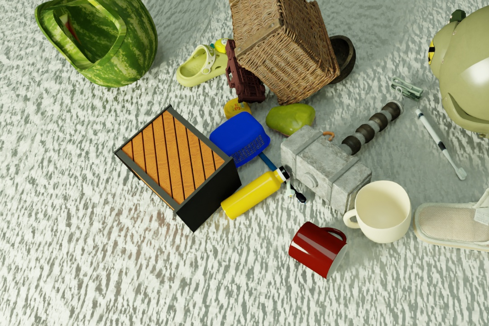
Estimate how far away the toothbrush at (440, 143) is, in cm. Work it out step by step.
Edge pixels: (416, 109), (465, 179)
True size parallel to the image plane ~ 17.7 cm
Size in the image = sqrt((465 - 416)**2 + (179 - 109)**2) = 85 px
Focal length ~ 420 px
Distance = focal length * true size / size in the image = 420 * 17.7 / 85 = 87.5 cm
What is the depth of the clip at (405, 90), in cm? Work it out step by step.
Edge pixels: (391, 82), (421, 96)
True size parallel to the image plane ~ 7.5 cm
Size in the image = sqrt((421 - 391)**2 + (96 - 82)**2) = 33 px
Distance = focal length * true size / size in the image = 420 * 7.5 / 33 = 95.5 cm
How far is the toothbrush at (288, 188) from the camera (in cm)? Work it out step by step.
Edge pixels: (284, 138), (290, 197)
True size parallel to the image plane ~ 12.4 cm
Size in the image = sqrt((290 - 284)**2 + (197 - 138)**2) = 59 px
Distance = focal length * true size / size in the image = 420 * 12.4 / 59 = 88.3 cm
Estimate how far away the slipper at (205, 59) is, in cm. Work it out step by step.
Edge pixels: (176, 77), (227, 55)
True size parallel to the image plane ~ 13.6 cm
Size in the image = sqrt((227 - 176)**2 + (77 - 55)**2) = 56 px
Distance = focal length * true size / size in the image = 420 * 13.6 / 56 = 102.0 cm
